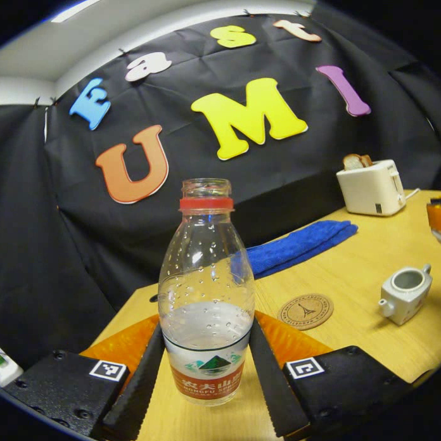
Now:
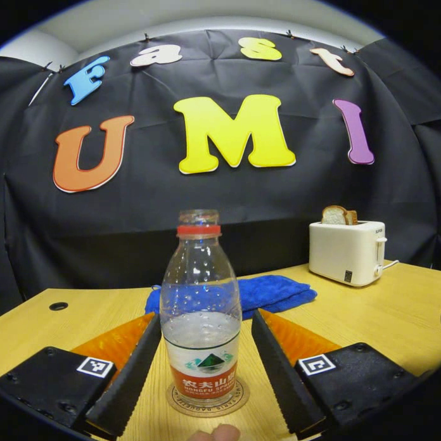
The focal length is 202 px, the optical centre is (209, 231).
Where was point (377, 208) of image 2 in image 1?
[389, 149]
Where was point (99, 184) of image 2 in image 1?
[157, 188]
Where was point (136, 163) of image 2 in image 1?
[180, 162]
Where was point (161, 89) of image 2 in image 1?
[171, 95]
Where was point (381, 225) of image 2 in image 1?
[391, 162]
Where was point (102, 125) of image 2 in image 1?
[135, 139]
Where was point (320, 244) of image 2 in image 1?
[349, 187]
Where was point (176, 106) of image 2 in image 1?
[193, 107]
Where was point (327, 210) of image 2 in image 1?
[346, 159]
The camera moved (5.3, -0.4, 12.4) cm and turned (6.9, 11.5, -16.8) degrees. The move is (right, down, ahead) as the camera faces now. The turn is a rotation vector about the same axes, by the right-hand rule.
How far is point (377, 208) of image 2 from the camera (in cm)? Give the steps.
Same point in image 1: (389, 149)
Lens distortion: too large to triangulate
Estimated depth ≈ 56.0 cm
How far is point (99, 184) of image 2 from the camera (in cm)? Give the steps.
Same point in image 1: (157, 188)
Lens distortion: too large to triangulate
Estimated depth ≈ 47.9 cm
